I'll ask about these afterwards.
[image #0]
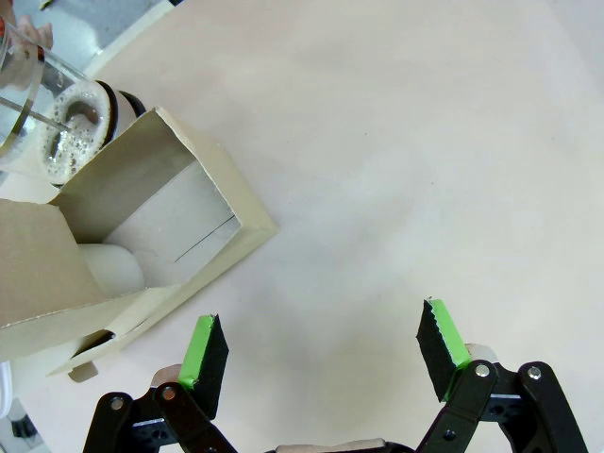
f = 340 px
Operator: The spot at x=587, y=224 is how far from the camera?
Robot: Roughly 8.3 inches from the viewpoint.
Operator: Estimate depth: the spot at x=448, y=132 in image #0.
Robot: The depth is 9.1 inches.
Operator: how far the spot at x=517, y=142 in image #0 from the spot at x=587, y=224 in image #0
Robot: I get 3.6 inches.
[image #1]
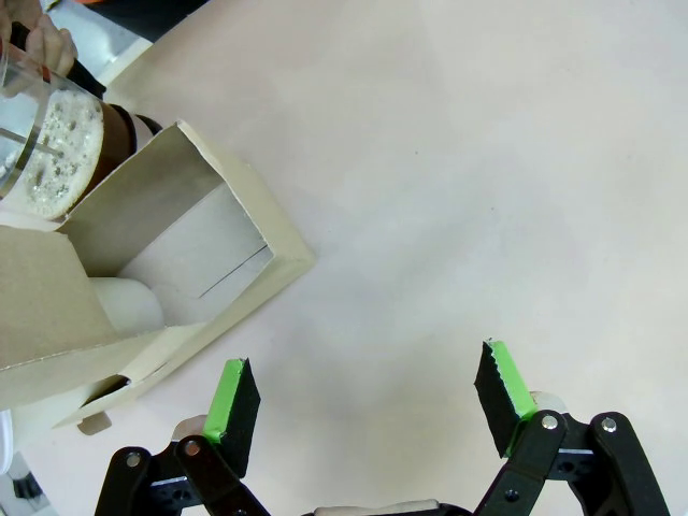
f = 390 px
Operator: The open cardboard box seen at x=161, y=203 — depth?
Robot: Around 8.9 inches.
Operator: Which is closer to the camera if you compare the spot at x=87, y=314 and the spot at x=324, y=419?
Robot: It looks like the spot at x=87, y=314 is nearer.
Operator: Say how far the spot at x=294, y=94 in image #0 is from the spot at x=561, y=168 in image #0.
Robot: It's about 8.8 inches.
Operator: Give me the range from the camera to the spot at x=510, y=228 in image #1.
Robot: Looks like 9.1 inches.
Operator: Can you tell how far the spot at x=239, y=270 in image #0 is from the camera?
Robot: I'd say 9.8 inches.
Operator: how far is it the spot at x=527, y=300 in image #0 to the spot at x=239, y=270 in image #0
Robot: ~8.7 inches
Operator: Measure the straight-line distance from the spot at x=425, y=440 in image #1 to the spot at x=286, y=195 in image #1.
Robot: ~7.2 inches
